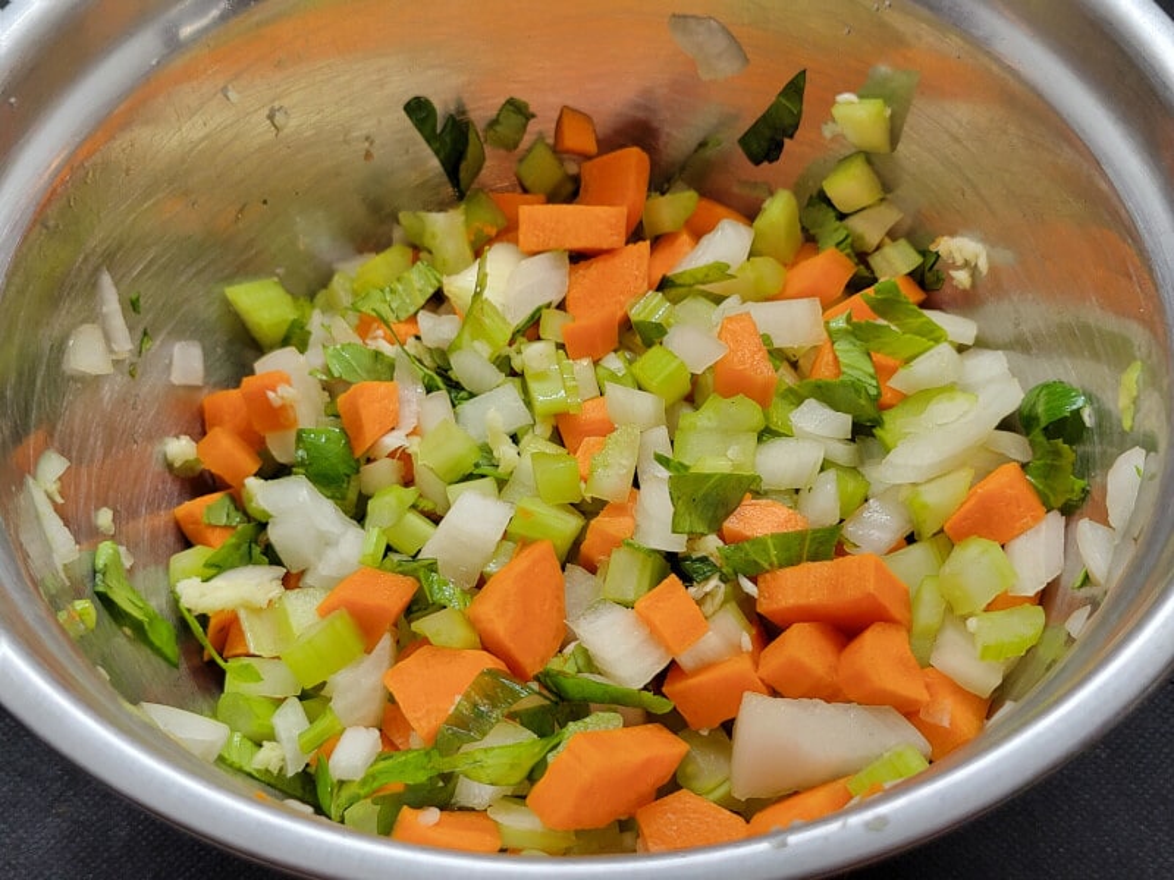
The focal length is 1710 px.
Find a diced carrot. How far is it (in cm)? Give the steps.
Pixel: (605, 776)
Opposite edges: (533, 810), (683, 739)
Span in the image = sqrt((683 - 533)**2 + (810 - 739)**2) = 166 px
Actual span ~ 2.5 cm
Distance from the camera = focal length * actual span / span in the image = 1710 * 2.5 / 166 = 25.8 cm
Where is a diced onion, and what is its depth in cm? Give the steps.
Pixel: (190, 729)
Opposite edges: (138, 704), (223, 747)
Span in the image = sqrt((223 - 138)**2 + (747 - 704)**2) = 95 px
Actual span ~ 1.5 cm
Distance from the camera = focal length * actual span / span in the image = 1710 * 1.5 / 95 = 27.0 cm
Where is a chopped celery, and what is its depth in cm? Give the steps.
Pixel: (975, 575)
Opposite edges: (950, 606), (1000, 547)
Span in the image = sqrt((1000 - 950)**2 + (606 - 547)**2) = 77 px
Actual span ~ 1.2 cm
Distance from the camera = focal length * actual span / span in the image = 1710 * 1.2 / 77 = 26.6 cm
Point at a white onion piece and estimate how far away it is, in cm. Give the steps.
Pixel: (809, 742)
Opposite edges: (733, 754), (914, 728)
Span in the image = sqrt((914 - 733)**2 + (754 - 728)**2) = 183 px
Actual span ~ 2.8 cm
Distance from the camera = focal length * actual span / span in the image = 1710 * 2.8 / 183 = 26.2 cm
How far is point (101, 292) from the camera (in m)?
0.29
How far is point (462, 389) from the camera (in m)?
0.31
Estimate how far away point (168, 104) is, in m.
0.29
